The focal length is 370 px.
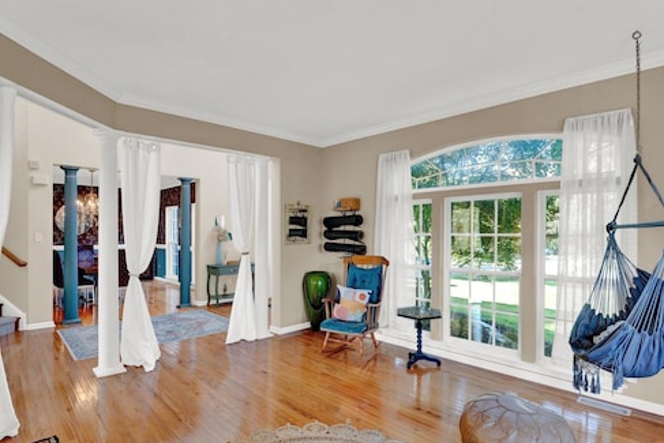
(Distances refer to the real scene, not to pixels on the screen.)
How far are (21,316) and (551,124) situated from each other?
7.03 metres

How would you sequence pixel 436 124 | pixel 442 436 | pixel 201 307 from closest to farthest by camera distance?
pixel 442 436 → pixel 436 124 → pixel 201 307

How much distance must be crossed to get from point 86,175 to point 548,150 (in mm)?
8979

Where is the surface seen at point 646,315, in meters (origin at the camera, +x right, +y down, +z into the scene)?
(1.97, 0.60, 2.35)

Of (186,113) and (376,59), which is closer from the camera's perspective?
(376,59)

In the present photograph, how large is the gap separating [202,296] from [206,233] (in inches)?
49.3

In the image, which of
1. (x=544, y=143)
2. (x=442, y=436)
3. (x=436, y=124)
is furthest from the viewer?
(x=436, y=124)

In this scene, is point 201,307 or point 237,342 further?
point 201,307

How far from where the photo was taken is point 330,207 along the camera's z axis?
570 cm

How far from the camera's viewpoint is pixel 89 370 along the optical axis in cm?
371

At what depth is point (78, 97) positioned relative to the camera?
3221 mm

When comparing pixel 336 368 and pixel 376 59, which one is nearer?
pixel 376 59

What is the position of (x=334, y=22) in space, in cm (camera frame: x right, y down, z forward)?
(1, -135, 262)

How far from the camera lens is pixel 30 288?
5225mm

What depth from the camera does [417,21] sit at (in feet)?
8.56

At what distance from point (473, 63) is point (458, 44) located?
1.27 feet

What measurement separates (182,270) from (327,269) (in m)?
3.11

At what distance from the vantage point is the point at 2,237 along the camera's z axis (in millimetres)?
2545

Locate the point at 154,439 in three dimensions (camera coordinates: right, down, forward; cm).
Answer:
(-124, 152, 249)

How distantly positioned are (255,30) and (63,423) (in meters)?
3.21

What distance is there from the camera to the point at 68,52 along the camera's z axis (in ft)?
9.58

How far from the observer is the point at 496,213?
406 cm

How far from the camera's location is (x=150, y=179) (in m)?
4.04
